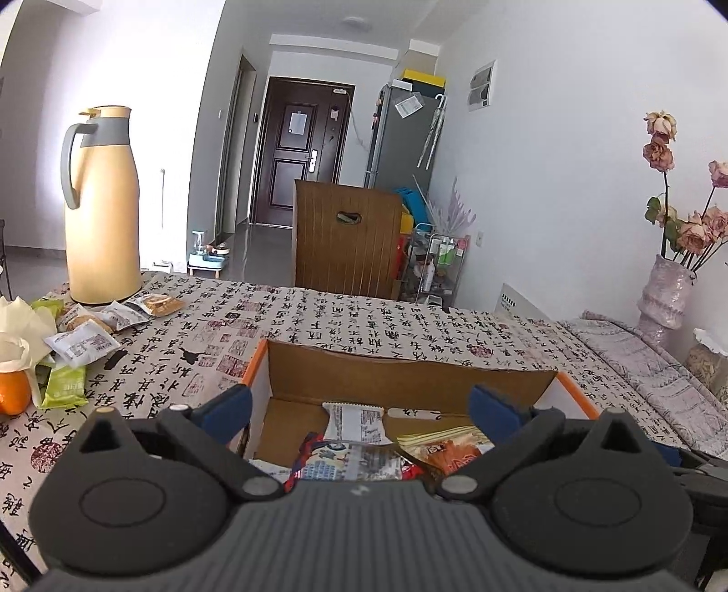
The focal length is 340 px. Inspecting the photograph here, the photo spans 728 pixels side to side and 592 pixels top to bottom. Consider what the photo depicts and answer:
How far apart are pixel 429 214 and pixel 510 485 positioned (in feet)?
8.947

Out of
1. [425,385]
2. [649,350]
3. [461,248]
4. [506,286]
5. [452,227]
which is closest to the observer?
[425,385]

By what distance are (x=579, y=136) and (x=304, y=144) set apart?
3.914m

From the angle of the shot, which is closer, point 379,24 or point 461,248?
point 461,248

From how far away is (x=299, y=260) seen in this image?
3.610 ft

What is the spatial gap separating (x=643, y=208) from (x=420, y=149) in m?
2.352

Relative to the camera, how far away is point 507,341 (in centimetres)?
56.9

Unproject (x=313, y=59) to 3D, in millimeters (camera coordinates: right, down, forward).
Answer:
(-647, -3266, 3688)

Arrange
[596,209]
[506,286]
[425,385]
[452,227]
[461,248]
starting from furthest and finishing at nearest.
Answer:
[452,227]
[461,248]
[506,286]
[596,209]
[425,385]

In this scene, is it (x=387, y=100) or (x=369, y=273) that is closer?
(x=369, y=273)

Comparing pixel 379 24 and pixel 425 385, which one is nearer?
pixel 425 385

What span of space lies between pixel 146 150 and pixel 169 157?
0.229 m

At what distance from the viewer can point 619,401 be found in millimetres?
417

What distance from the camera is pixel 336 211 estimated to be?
112.0 centimetres

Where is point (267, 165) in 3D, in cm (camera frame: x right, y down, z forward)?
(-128.9, -188.6, 427.3)

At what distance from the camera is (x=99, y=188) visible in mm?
371

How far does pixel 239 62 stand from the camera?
8.530ft

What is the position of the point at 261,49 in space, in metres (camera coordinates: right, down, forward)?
(-1.216, -3.078, 3.159)

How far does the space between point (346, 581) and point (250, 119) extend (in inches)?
172.10

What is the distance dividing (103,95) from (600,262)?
3.471 meters

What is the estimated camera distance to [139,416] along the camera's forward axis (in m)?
0.263

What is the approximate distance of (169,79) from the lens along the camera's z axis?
189.3 cm

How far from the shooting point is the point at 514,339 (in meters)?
0.581
